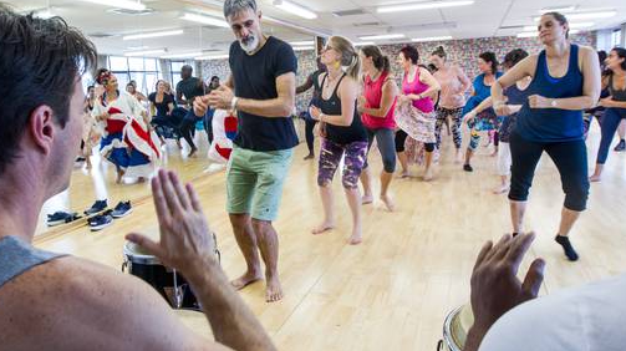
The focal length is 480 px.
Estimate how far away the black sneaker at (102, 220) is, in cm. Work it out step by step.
Opposite edges: (88, 226), (112, 216)
Actual size parallel to the image plane ~ 23.9 cm
Apparent size = sqrt((112 - 88)**2 + (226 - 216)**2) = 26 px
Depth = focal length * actual size / apparent size = 480 * 23.9 / 26 = 441.2 cm
